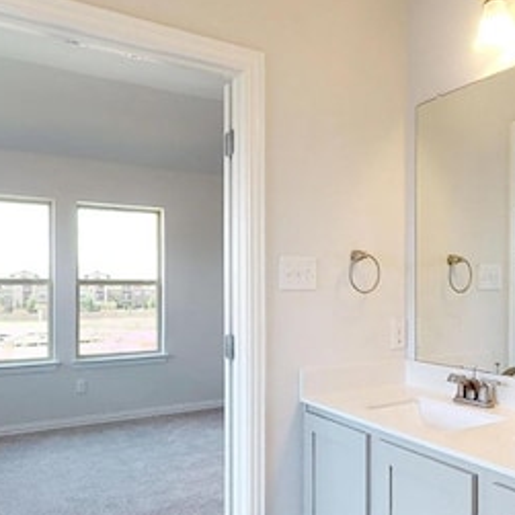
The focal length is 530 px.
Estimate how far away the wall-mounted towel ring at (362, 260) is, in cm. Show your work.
Edge pixels: (364, 250), (364, 295)
Physical size ≈ 18.3 cm
Apparent size = 295 - 250 = 45 px
Depth = focal length × physical size / apparent size = 530 × 18.3 / 45 = 215.5 cm
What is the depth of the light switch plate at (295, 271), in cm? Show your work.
Edge pixels: (277, 273), (317, 273)
Physical size ≈ 14.7 cm
Apparent size = 317 - 277 = 40 px
Depth = focal length × physical size / apparent size = 530 × 14.7 / 40 = 194.8 cm
